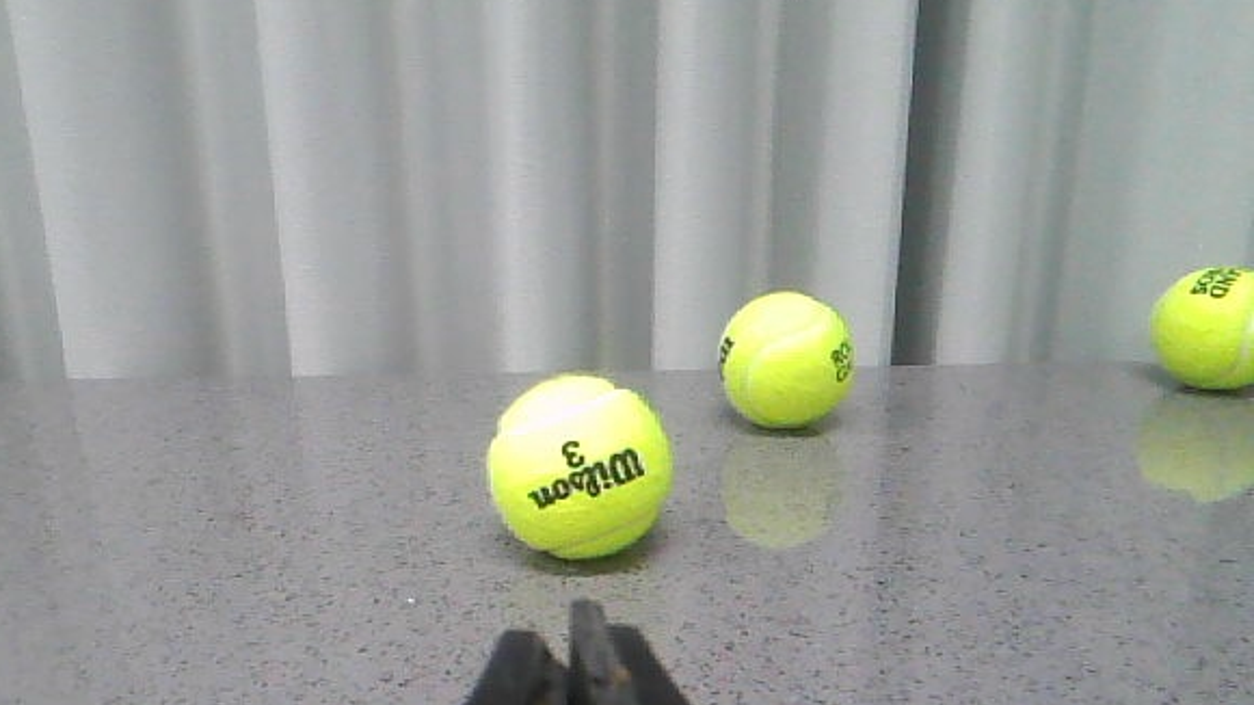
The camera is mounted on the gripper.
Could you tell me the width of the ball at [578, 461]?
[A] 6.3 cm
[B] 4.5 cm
[A] 6.3 cm
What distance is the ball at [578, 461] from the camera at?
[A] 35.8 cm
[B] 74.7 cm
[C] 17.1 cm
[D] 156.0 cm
[A] 35.8 cm
